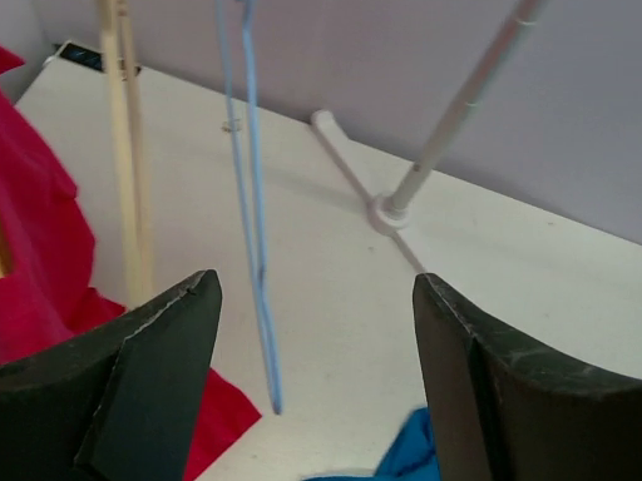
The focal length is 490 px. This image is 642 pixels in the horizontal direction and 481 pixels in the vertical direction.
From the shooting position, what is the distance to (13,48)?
650 millimetres

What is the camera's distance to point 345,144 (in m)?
0.712

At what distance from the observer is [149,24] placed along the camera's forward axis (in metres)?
0.657

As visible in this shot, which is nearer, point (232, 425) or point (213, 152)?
point (232, 425)

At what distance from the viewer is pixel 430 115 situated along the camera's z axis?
0.682m

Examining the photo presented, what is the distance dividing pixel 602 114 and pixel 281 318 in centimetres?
47.4

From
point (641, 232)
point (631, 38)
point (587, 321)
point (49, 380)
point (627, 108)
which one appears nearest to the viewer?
point (49, 380)

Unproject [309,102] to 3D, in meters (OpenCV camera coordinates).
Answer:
(-0.017, -0.203, 0.718)

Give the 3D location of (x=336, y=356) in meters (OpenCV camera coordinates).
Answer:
(0.019, 0.138, 0.592)

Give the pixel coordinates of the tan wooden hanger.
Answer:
(122, 134)

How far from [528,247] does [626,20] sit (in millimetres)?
332

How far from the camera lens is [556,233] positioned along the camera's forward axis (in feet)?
2.455

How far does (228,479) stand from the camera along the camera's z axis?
1.679ft

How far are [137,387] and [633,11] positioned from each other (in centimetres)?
59.3

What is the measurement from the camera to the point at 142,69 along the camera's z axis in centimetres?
71.7

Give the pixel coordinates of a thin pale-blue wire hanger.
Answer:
[256, 172]

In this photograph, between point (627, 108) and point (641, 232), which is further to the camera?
point (641, 232)

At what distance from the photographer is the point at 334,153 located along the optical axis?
0.711 m

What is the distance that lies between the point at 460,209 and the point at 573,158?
0.170 metres
